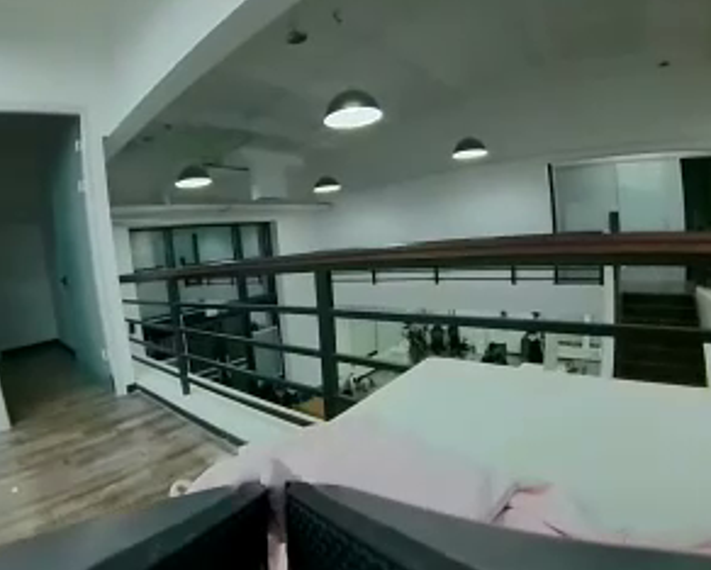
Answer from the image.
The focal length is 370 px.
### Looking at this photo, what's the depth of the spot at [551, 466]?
37.5 centimeters.

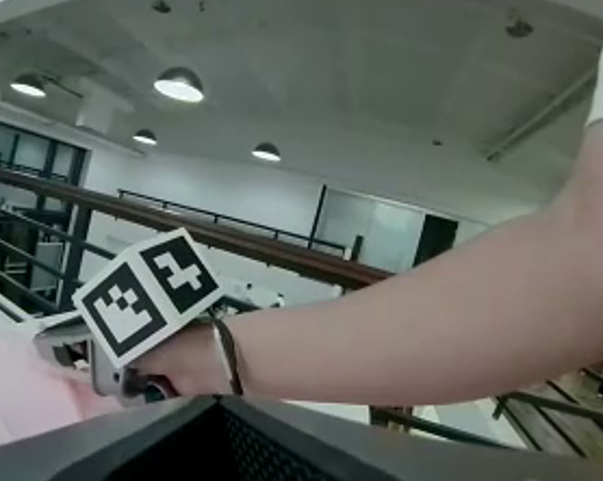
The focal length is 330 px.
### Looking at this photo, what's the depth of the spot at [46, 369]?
32.9 centimeters.

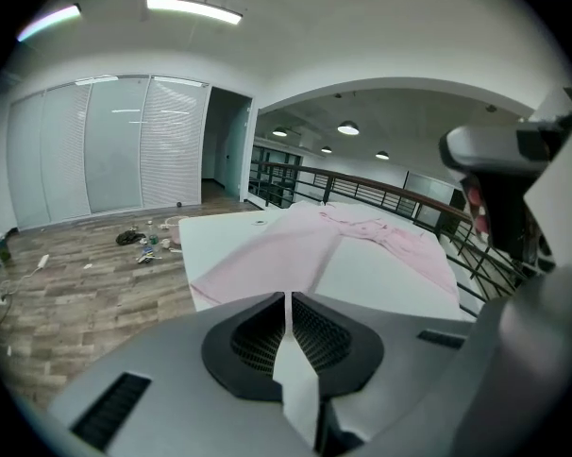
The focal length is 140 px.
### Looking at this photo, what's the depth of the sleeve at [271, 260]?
24.9 centimeters.

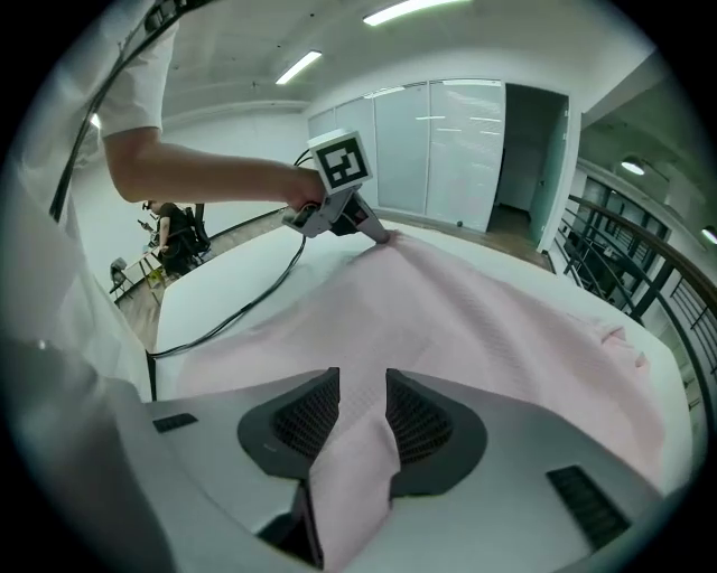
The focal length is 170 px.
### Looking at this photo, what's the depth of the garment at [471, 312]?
19.2 centimeters.

